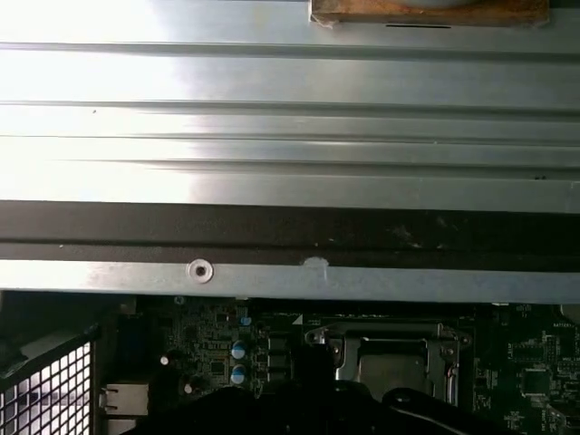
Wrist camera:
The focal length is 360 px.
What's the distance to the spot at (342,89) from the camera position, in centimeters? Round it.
25 cm, roughly.

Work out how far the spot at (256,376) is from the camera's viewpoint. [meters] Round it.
It's 0.22 m away.

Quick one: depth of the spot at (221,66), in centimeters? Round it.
I'd estimate 25 cm.

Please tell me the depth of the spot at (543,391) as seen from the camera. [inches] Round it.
9 in or so.

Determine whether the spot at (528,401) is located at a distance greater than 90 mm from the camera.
Yes.

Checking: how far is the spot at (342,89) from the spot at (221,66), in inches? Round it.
Close to 3 in.

